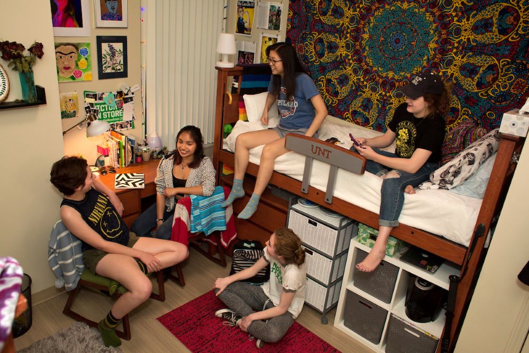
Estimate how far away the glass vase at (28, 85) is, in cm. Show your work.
Opposite edges: (26, 72), (30, 102)
True size ≈ 15.9 cm
Apparent size = √((30 − 26)² + (102 − 72)²) = 30 px
Focal length ≈ 440 px
Depth = focal length × true size / apparent size = 440 × 15.9 / 30 = 233.2 cm
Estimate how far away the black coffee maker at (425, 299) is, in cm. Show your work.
Opposite edges: (432, 283), (414, 321)
True size ≈ 22.8 cm
Apparent size = √((432 − 414)² + (321 − 283)²) = 42 px
Depth = focal length × true size / apparent size = 440 × 22.8 / 42 = 238.9 cm
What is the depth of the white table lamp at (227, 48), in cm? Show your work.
Opposite edges: (226, 33), (226, 68)
True size ≈ 25.5 cm
Apparent size = 68 − 33 = 35 px
Depth = focal length × true size / apparent size = 440 × 25.5 / 35 = 320.6 cm
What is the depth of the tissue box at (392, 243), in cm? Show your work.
Opposite edges: (357, 229), (405, 250)
True size ≈ 29.7 cm
Apparent size = √((405 − 357)² + (250 − 229)²) = 52 px
Depth = focal length × true size / apparent size = 440 × 29.7 / 52 = 251.3 cm
